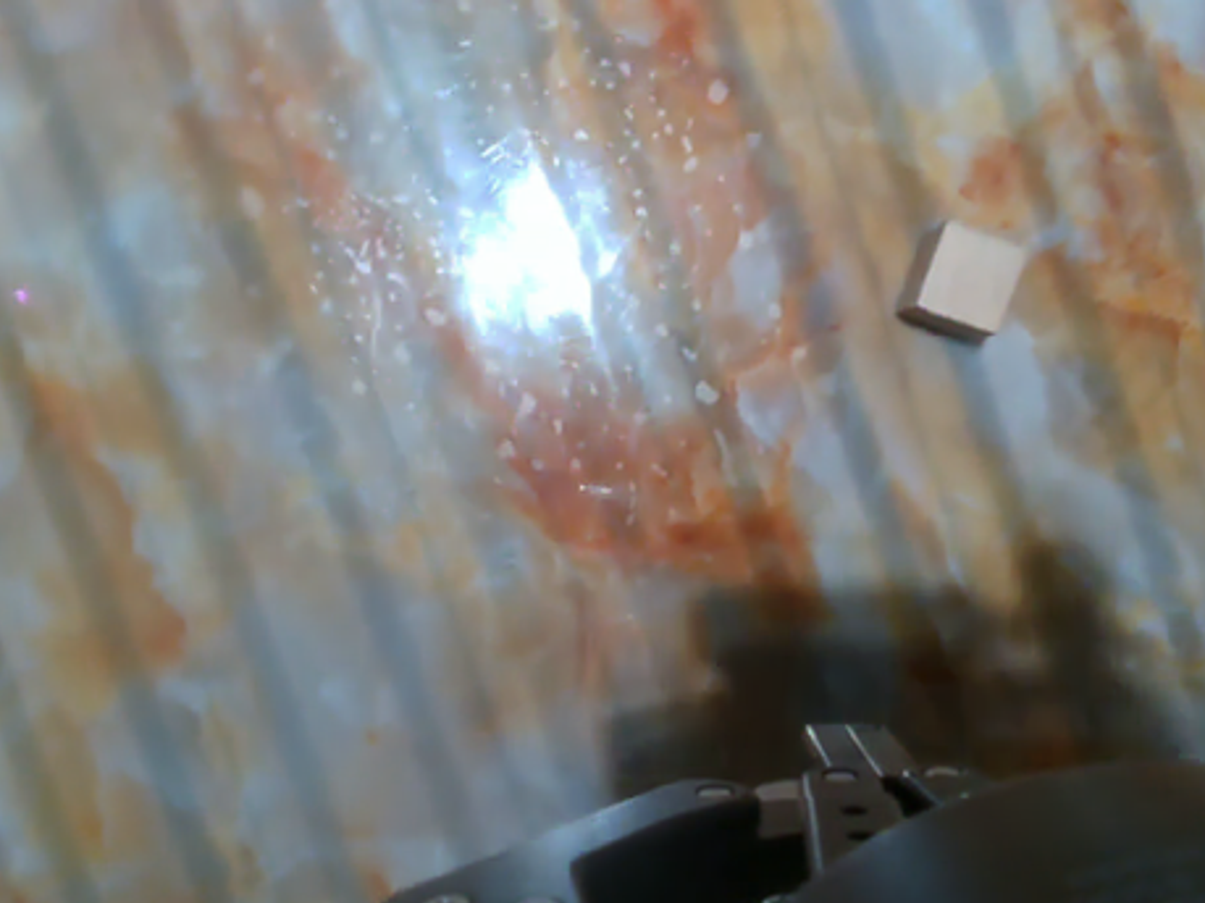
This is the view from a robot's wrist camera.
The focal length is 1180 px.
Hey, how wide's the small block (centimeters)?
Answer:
3.3 cm
